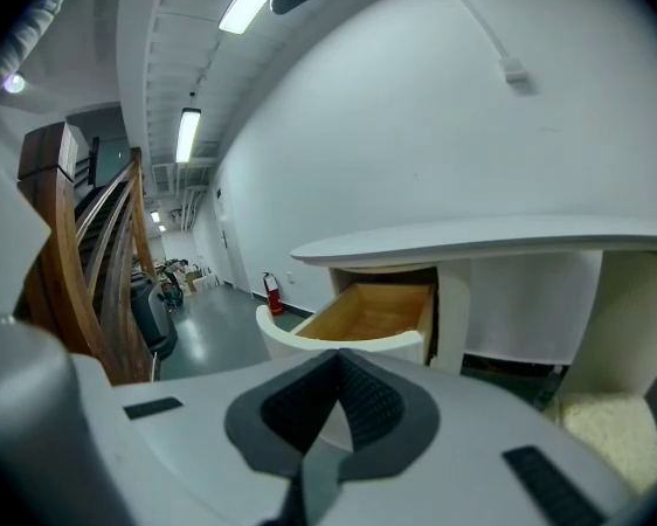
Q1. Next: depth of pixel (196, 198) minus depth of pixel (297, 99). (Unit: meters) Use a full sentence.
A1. From the viewpoint, pixel (196, 198) is farther than pixel (297, 99) by approximately 2.69 m.

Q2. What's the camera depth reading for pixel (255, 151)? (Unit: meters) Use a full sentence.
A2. The camera sees pixel (255, 151) at a depth of 1.54 m.

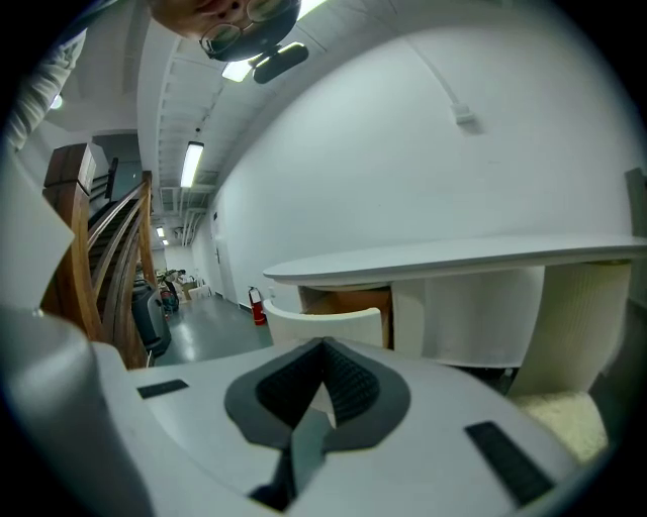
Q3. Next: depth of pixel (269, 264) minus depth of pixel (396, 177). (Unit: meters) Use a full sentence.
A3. From the viewpoint, pixel (269, 264) is farther than pixel (396, 177) by approximately 0.82 m.

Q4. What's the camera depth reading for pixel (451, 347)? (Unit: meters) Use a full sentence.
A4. The camera sees pixel (451, 347) at a depth of 0.58 m.

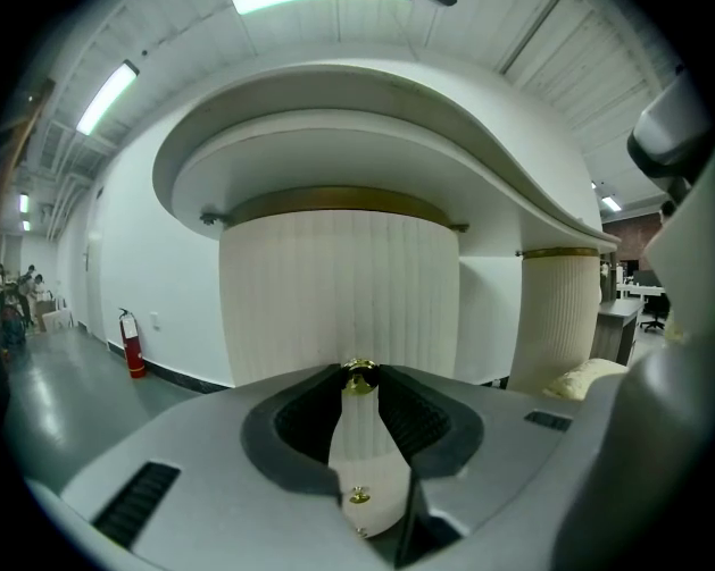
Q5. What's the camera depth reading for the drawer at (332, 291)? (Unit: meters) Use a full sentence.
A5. The camera sees the drawer at (332, 291) at a depth of 0.12 m.

